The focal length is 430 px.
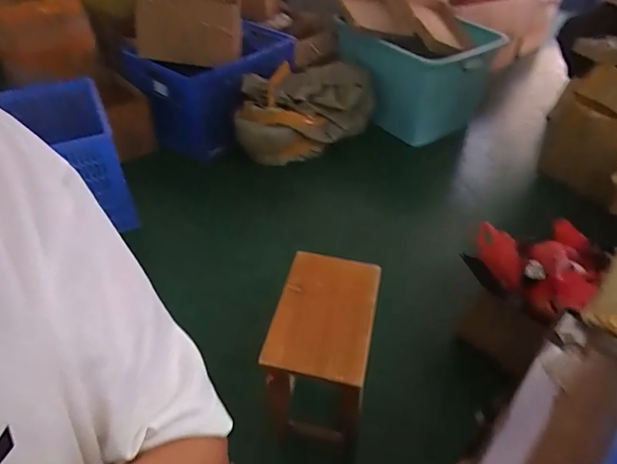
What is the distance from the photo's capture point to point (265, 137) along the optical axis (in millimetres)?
1729

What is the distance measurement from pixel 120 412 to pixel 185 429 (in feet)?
0.15

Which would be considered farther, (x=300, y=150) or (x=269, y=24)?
(x=269, y=24)

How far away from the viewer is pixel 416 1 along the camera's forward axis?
225.2 centimetres

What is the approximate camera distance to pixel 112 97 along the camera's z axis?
169.5 cm

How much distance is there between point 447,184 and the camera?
1.76m

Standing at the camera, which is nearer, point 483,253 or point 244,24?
point 483,253

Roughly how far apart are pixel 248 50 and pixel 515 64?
1419mm

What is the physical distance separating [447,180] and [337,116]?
1.705 feet

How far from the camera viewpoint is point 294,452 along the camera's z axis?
1.19m

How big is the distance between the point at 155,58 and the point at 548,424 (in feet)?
5.67

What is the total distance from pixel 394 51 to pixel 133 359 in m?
1.74

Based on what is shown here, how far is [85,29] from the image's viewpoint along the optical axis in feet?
5.61

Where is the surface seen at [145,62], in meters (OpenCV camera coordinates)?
(-0.628, -0.653, 1.670)

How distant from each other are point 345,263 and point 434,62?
3.522ft

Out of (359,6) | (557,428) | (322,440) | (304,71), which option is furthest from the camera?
(359,6)

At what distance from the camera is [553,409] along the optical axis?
43.3cm

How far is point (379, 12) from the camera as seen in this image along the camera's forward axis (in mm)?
2071

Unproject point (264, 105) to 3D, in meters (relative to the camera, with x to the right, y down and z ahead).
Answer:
(-0.175, -0.505, 1.726)

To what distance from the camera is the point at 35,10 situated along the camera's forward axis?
167.5cm

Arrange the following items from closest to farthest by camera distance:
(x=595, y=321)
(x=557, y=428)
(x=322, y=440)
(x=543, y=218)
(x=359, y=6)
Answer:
(x=557, y=428) < (x=595, y=321) < (x=322, y=440) < (x=543, y=218) < (x=359, y=6)

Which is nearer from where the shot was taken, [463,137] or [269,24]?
[463,137]

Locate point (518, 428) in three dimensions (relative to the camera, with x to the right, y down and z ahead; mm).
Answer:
(205, 192, 422)
